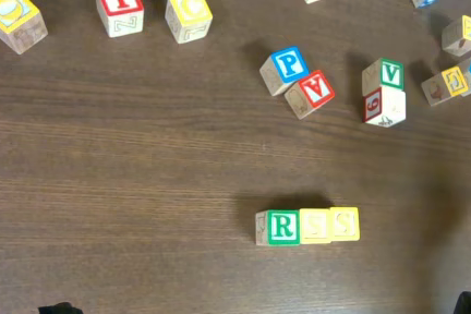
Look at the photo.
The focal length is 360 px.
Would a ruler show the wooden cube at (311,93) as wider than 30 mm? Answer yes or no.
Yes.
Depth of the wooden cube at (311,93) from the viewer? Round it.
Roughly 13 in.
